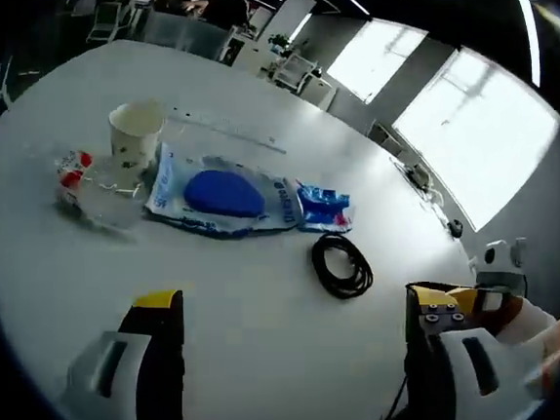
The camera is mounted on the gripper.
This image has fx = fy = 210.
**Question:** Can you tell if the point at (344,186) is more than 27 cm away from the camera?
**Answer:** yes

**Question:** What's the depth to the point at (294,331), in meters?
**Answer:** 0.202 m

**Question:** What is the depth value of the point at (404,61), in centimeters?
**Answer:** 205.1 cm

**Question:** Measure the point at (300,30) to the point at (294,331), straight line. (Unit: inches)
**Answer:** 261.1 in

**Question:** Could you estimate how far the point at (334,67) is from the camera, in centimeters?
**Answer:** 341.6 cm

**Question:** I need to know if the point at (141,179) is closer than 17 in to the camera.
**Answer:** yes

